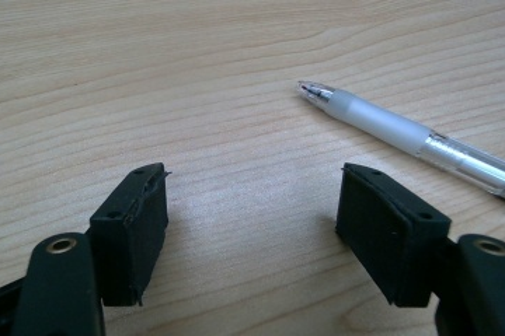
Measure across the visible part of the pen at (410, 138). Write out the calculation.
Actual size ≈ 1.1 cm
Opposite edges: (405, 150), (417, 124)
Size in the image = sqrt((417 - 405)^2 + (150 - 124)^2) = 29 px
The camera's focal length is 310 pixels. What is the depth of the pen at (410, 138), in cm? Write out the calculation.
Depth = focal length * actual size / size in the image = 310 * 1.1 / 29 = 11.8 cm
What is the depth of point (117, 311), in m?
0.09
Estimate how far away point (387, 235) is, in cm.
7.2
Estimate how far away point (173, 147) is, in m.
0.12
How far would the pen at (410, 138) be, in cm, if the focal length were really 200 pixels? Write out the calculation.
Depth = focal length * actual size / size in the image = 200 * 1.1 / 29 = 7.6 cm
